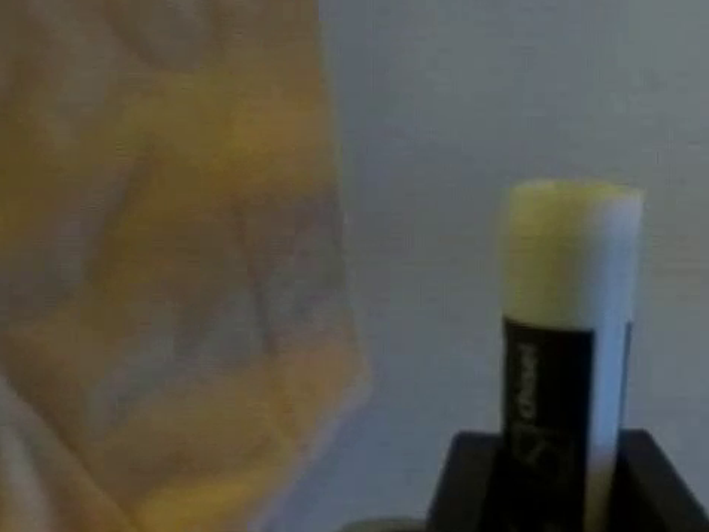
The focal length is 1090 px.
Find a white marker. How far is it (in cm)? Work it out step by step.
Location: (571, 221)
Edges: (503, 448), (615, 455)
Span in the image = sqrt((615 - 503)^2 + (455 - 448)^2) = 112 px
True span ≈ 1.6 cm
Depth = focal length * true span / span in the image = 1090 * 1.6 / 112 = 15.6 cm
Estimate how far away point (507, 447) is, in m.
0.155
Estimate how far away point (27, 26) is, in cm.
22.2
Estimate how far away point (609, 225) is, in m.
0.146
